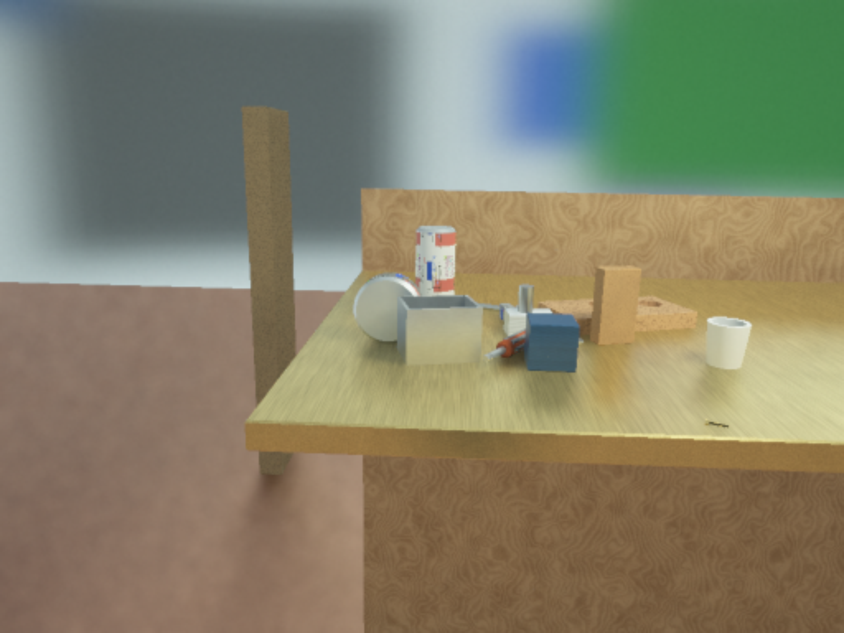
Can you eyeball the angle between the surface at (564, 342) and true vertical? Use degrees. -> About 0 deg
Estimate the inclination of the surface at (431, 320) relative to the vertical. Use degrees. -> About 0 deg
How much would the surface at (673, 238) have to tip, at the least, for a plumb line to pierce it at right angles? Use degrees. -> About 90 deg
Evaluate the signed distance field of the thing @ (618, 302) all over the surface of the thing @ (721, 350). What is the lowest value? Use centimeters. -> About 8.9 centimeters
